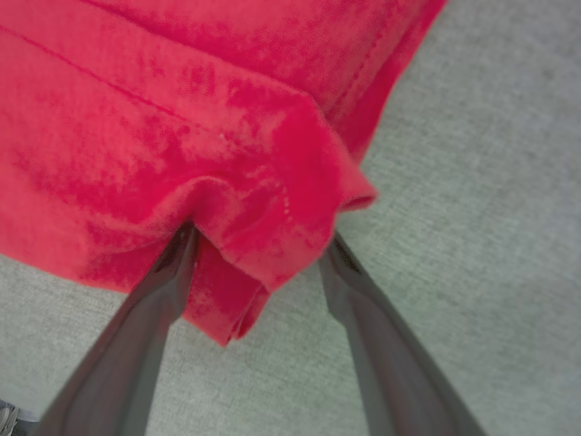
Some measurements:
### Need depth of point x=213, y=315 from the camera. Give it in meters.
Around 0.101 m.

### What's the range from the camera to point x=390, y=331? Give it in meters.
It's 0.070 m away.

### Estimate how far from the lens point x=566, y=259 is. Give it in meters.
That's 0.105 m.

